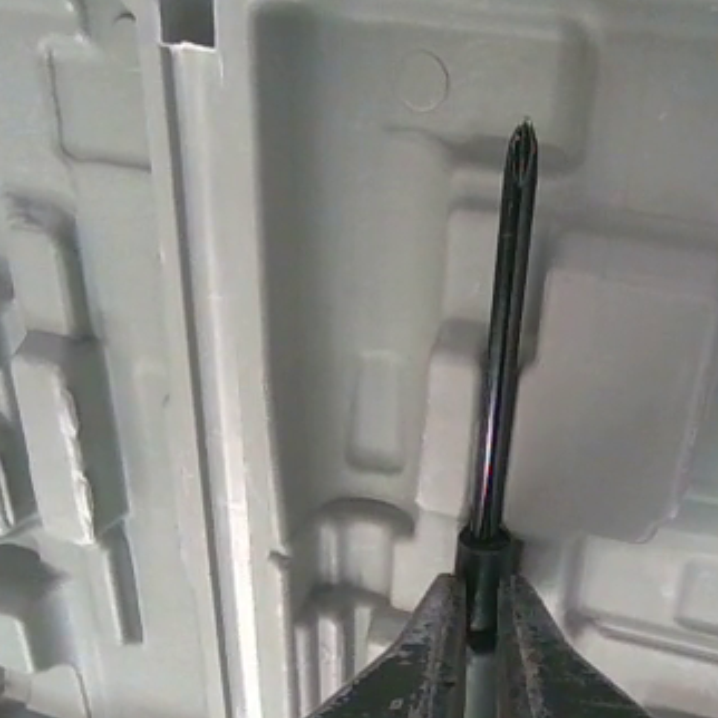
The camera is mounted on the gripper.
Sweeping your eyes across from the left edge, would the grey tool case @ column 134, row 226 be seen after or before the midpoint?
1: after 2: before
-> 2
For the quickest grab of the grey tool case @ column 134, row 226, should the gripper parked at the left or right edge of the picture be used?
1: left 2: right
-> 1
